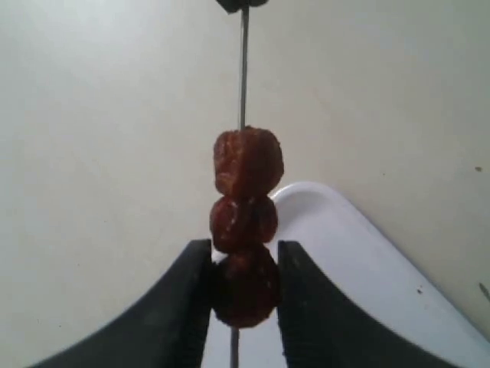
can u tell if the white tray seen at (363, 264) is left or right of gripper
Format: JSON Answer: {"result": "right"}
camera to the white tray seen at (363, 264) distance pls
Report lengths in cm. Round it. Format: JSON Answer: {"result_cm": 23}
